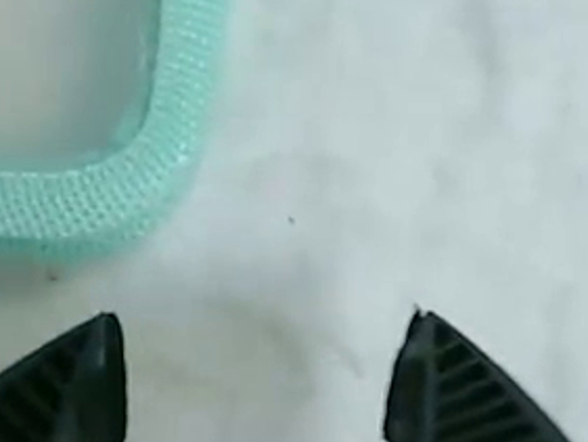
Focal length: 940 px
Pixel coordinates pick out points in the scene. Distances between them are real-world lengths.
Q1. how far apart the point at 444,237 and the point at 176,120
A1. approx. 5.3 cm

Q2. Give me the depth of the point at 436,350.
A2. approx. 12.2 cm

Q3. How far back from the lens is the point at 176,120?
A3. approx. 14.4 cm

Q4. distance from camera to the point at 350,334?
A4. approx. 16.1 cm

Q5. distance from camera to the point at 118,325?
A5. approx. 12.8 cm

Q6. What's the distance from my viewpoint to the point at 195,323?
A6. approx. 15.6 cm

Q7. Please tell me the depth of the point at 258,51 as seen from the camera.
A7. approx. 16.5 cm

